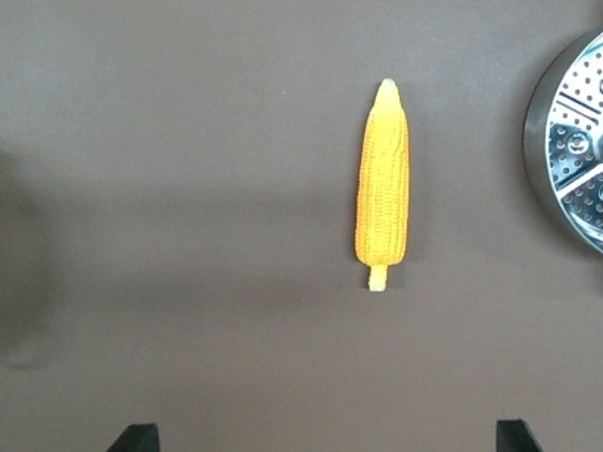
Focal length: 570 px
> what's the real distance the spot at pixel column 460, row 427 to the corn at column 387, row 189
Roughly is fine.
about 29 cm
> what's the real distance the spot at pixel column 171, row 415 to the spot at pixel column 77, row 352
Roughly is fine.
about 13 cm
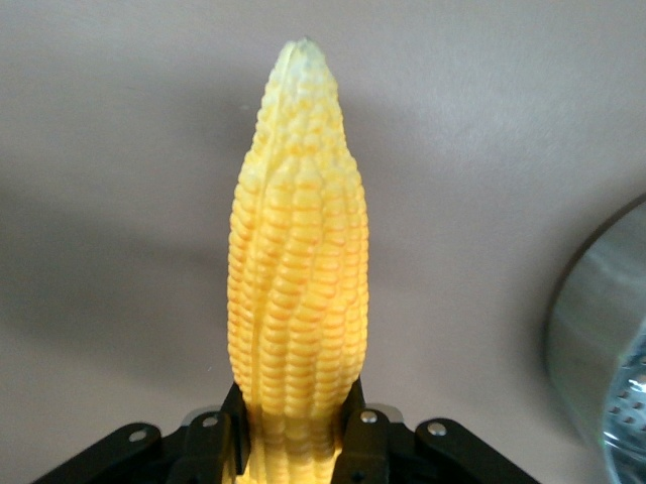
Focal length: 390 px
> what's the real distance the corn at column 297, row 252 to the spot at pixel column 265, row 45
Roughly is fine.
about 19 cm
> what's the real distance the spot at pixel column 73, row 171 to the spot at pixel column 95, row 98
Roughly is fine.
about 6 cm
